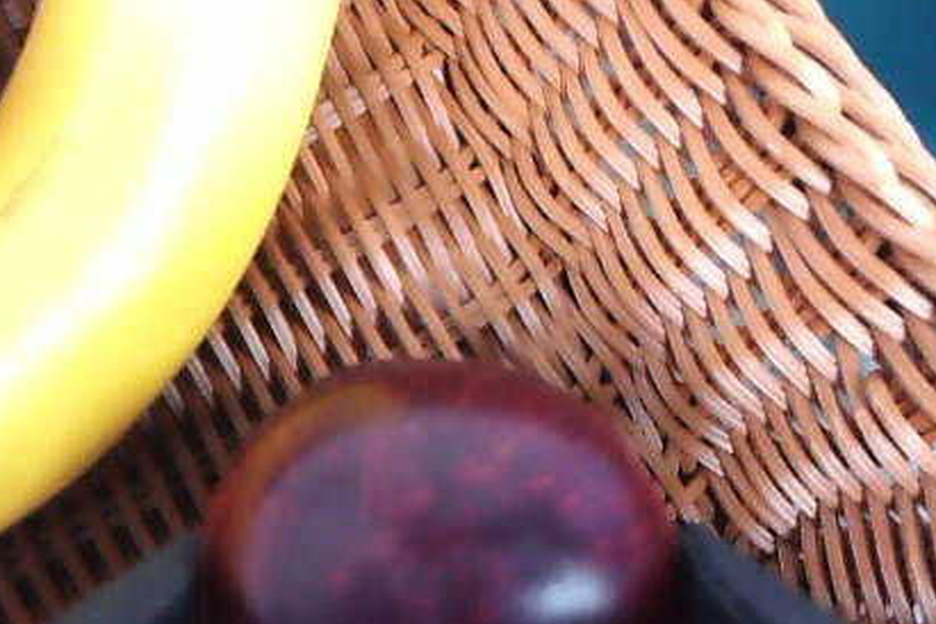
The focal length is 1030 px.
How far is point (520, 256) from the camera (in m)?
0.18
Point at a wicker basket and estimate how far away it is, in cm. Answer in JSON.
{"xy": [768, 285], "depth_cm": 15.0}
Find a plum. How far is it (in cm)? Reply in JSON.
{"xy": [440, 593], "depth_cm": 9.9}
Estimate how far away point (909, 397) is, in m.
0.14
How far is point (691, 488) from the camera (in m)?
0.18
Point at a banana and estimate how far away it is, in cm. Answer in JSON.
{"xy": [87, 215], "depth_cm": 13.7}
